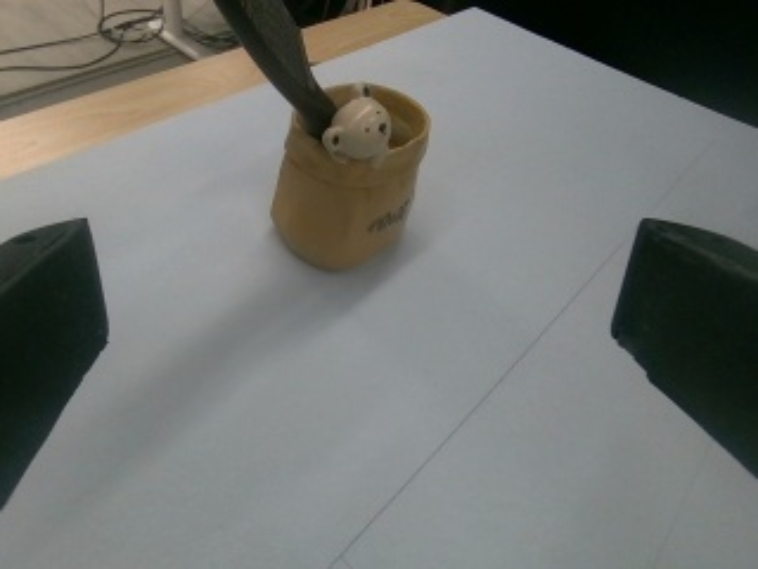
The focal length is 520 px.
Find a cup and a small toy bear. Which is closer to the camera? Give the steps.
Cup: at (342, 202), depth ≈ 26.3 cm
Small toy bear: at (356, 136), depth ≈ 22.8 cm
Compare the depths: 22.8 < 26.3
Answer: small toy bear
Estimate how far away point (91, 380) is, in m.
0.238
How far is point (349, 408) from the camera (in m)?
0.243
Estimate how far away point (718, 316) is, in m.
0.069
